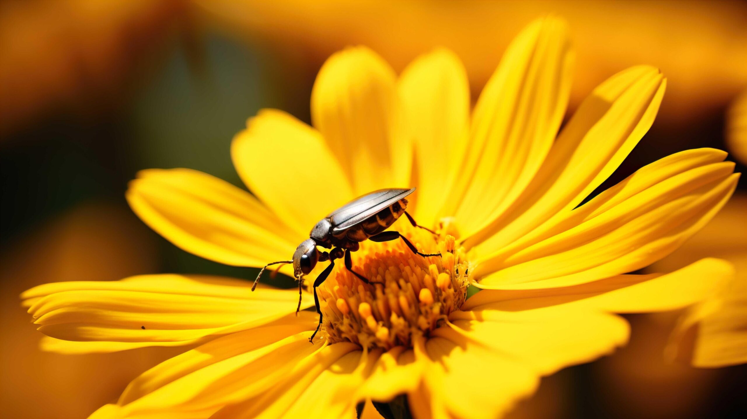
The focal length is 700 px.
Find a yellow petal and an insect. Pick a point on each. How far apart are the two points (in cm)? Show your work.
Yellow petal: pixel (156, 308), depth ≈ 5.3 cm
Insect: pixel (349, 237), depth ≈ 5.5 cm
Offset in the image plane ≈ 1.6 cm
Depth offset = 5.5 - 5.3 = 0.2 cm
Straight-line distance = √(offset in the image plane² + depth offset²) = √(1.6² + 0.2²) = 1.6 cm
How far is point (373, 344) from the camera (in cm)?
5.0
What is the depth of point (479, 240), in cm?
5.8
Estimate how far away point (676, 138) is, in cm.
6.8
